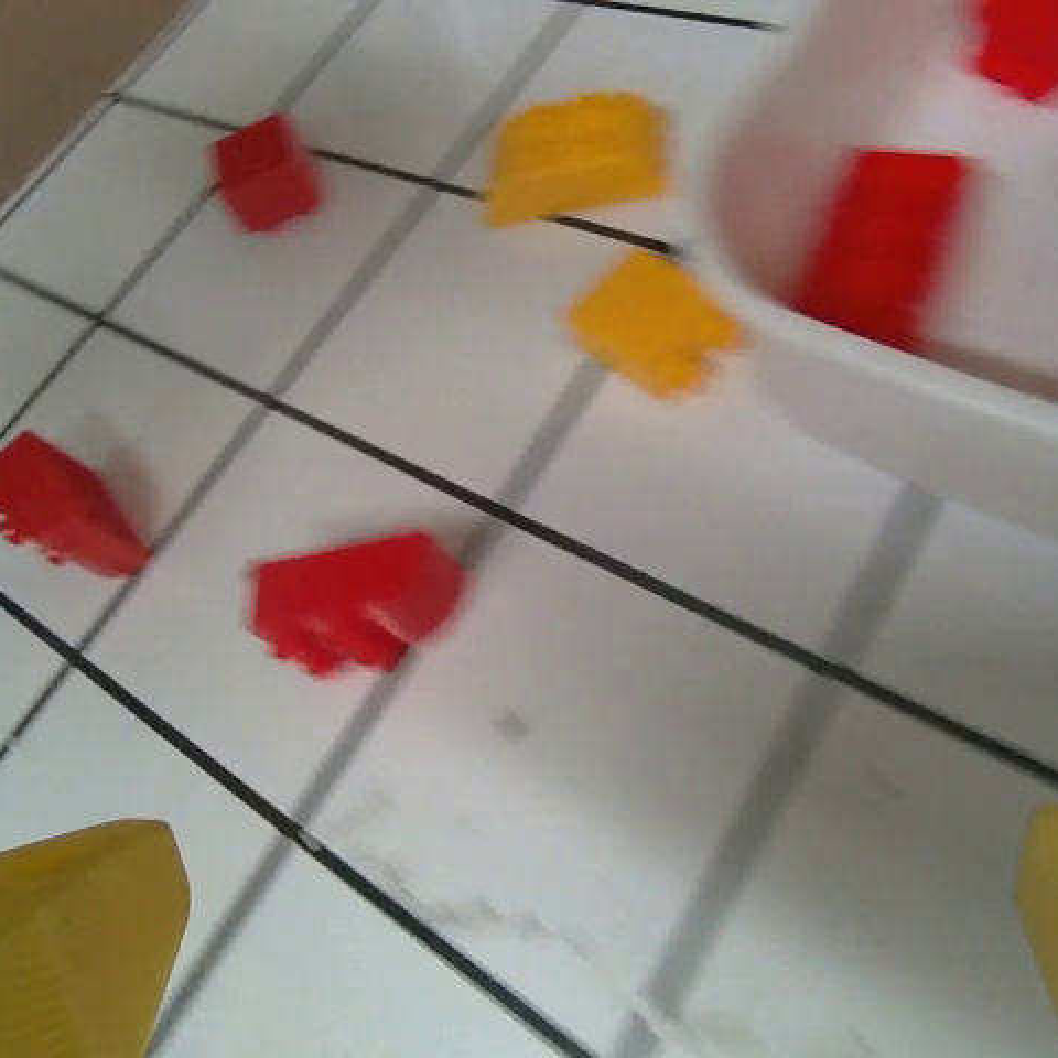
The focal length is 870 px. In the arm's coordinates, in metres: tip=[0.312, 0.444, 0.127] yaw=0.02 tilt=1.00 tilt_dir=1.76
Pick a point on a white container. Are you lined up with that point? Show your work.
White container: pixel (1030, 314)
Where the gripper would land if lowered vertically: (730, 939)
Error right in the image ≈ 0.094 m
Error up in the image ≈ 0.144 m
Image right, in the arm's axes = (cos(yaw), sin(yaw)) = (cos(0.02), sin(0.02)) = (1.000, 0.020)
Image up, in the arm's axes = (-sin(yaw), cos(yaw)) = (-0.020, 1.000)
Move = error right × image right + error up × image up = 0.094 × (1.000, 0.020) + 0.144 × (-0.020, 1.000) = (0.091, 0.146) m
New position = tip + move = (0.312, 0.444) + (0.091, 0.146) = (0.403, 0.590) m
Length of the move = √(0.091² + 0.146²) = 0.172 m
Lined up (within 0.02 m)? 0.172 ≥ 0.02, so no
